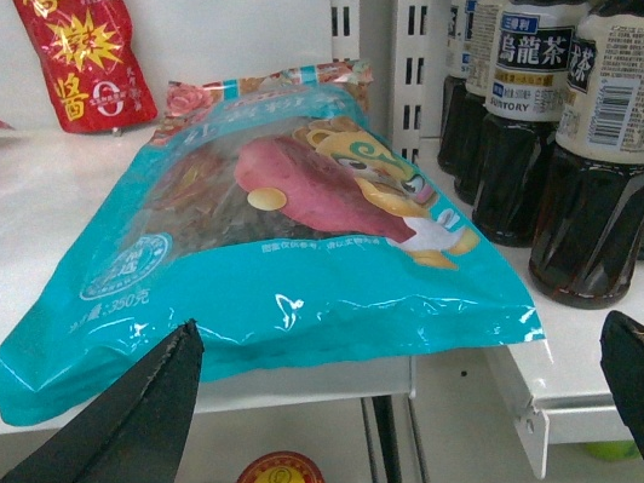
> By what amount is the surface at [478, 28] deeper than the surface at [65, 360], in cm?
18.3 centimeters
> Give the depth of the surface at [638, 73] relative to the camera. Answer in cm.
23.3 centimeters
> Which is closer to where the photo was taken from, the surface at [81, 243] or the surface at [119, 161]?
the surface at [81, 243]
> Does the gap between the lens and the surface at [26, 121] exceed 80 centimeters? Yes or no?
no
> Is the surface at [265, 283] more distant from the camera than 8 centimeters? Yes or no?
yes
